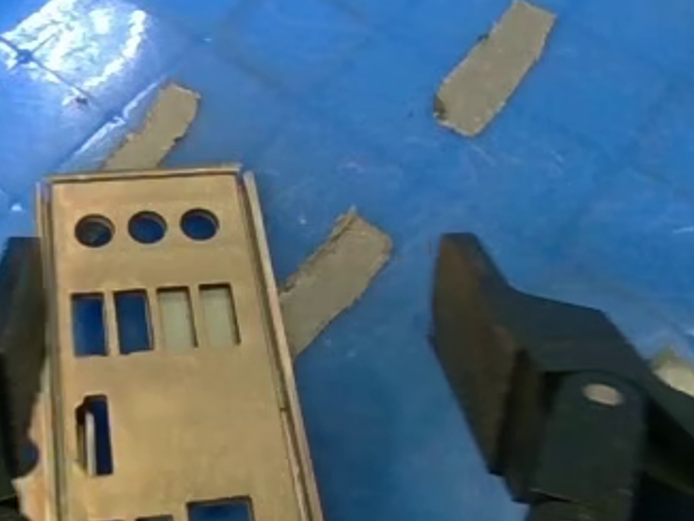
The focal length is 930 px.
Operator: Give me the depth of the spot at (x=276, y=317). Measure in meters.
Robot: 0.179 metres.
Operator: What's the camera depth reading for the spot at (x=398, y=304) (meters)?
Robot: 0.189 metres.
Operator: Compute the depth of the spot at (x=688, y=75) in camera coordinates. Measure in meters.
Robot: 0.229 metres.
